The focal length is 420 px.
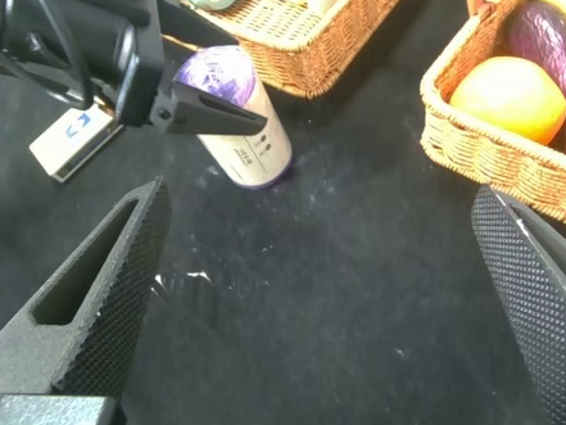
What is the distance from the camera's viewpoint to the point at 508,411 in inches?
9.92

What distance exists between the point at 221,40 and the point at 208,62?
0.164 ft

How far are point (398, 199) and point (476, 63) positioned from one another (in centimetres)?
12.6

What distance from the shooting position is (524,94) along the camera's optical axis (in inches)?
10.47

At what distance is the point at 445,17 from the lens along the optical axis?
40.3cm

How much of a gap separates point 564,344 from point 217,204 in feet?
1.088

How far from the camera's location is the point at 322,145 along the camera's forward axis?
380 millimetres

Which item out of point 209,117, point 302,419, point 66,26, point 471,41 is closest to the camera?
point 66,26

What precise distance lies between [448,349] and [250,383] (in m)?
0.143

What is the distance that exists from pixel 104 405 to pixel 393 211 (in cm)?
29.3

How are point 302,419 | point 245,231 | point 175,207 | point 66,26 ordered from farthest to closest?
point 175,207 > point 245,231 > point 302,419 > point 66,26

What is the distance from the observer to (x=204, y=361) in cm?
32.5

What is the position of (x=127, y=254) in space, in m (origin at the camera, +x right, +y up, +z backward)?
(-0.036, -0.010, -0.098)

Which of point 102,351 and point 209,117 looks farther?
point 209,117

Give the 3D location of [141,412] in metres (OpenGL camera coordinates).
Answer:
(-0.110, -0.156, -0.322)

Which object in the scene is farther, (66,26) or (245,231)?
(245,231)

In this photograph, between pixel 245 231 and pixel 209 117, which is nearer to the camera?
pixel 209 117

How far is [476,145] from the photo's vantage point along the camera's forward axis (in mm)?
290

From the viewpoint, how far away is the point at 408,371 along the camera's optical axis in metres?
0.279

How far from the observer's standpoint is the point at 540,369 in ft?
0.269

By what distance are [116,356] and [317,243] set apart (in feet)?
0.847

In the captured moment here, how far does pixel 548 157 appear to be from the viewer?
9.70 inches

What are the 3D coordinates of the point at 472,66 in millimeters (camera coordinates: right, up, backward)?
(152, 117, -329)
